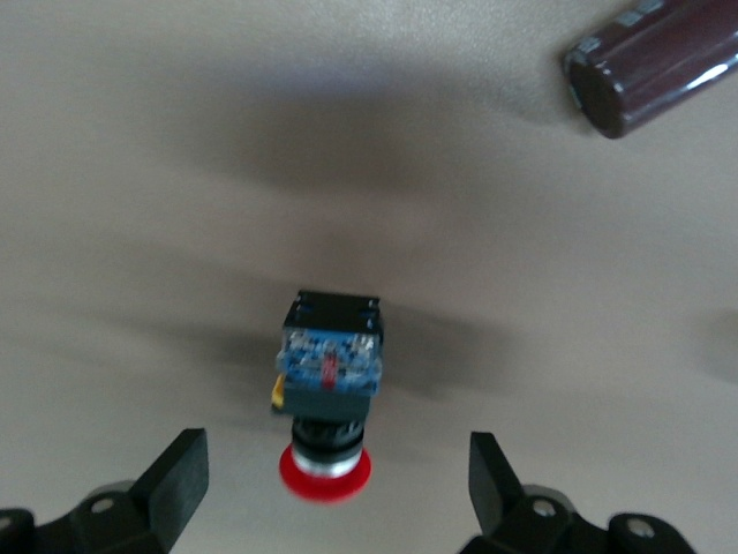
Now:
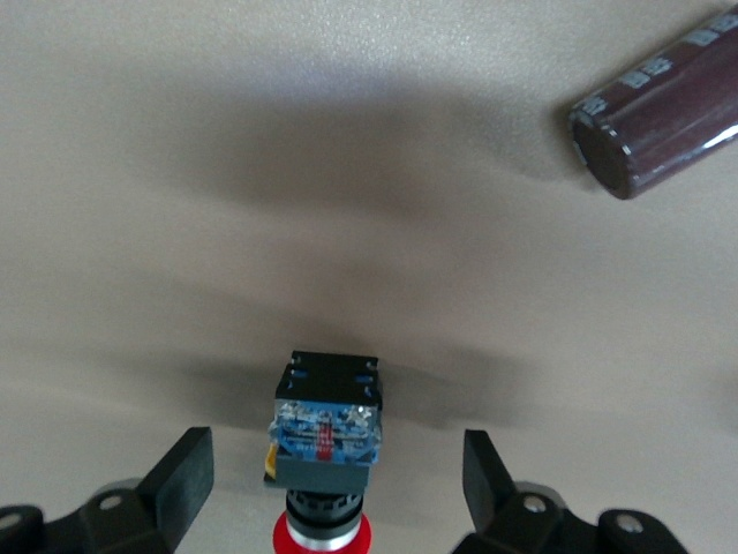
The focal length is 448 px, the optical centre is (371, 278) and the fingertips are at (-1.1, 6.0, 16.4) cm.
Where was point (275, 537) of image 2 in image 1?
[281, 465]
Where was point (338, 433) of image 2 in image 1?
[342, 362]
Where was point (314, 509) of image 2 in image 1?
[318, 436]
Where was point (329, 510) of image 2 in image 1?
[332, 437]
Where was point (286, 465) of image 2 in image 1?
[292, 394]
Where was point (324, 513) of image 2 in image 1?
[327, 439]
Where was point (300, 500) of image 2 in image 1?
[305, 428]
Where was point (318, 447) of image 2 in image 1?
[323, 376]
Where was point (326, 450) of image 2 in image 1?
[330, 379]
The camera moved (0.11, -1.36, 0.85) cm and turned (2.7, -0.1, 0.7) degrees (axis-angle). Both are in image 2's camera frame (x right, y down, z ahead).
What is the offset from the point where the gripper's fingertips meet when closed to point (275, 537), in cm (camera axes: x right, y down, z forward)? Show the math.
Match in image 1: (281, 465)
Lens distortion: small
With the camera's turn undone = (281, 465) rotated by (-2.7, 0.1, -0.7) degrees = (282, 491)
Shift in y = 491 - 537 = -46 px
Pixels from centre = 491 - 278 = 213 px
Depth = (focal length · move down - pixels from centre · move ahead) / shift = (448 · (-1.36) - 213 · 0.85) / (-46) = (-609.28 - 181.05) / (-46) = -790.33 / (-46) = 17.2 cm
Right of the camera = (x - centre x) · depth / focal length = (275 - 371) · 17.2 / 448 = -3.7 cm
Down from the camera = (y - centre y) · depth / focal length = (537 - 278) · 17.2 / 448 = 9.9 cm
Offset = (right, down, depth) - fingertips = (-3.7, 9.9, 17.2) - (-1.1, 6.0, 16.4) = (-2.6, 3.9, 0.8) cm
Is that point where the fingertips would close? no
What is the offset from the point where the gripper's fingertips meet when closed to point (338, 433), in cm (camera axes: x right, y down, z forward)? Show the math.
Match in image 1: (342, 362)
Lens distortion: small
With the camera's turn undone = (342, 362) rotated by (-2.7, 0.1, -0.7) degrees = (344, 384)
Shift in y = 384 - 433 = -49 px
Pixels from centre = 384 - 278 = 106 px
Depth = (focal length · move down - pixels from centre · move ahead) / shift = (448 · (-1.36) - 106 · 0.85) / (-49) = (-609.28 - 90.1) / (-49) = -699.38 / (-49) = 14.3 cm
Right of the camera = (x - centre x) · depth / focal length = (338 - 371) · 14.3 / 448 = -1.1 cm
Down from the camera = (y - centre y) · depth / focal length = (433 - 278) · 14.3 / 448 = 4.9 cm
Offset = (right, down, depth) - fingertips = (-1.1, 4.9, 14.3) - (-1.1, 6.0, 16.4) = (0.0, -1.1, -2.1) cm
Is that point where the fingertips would close? maybe
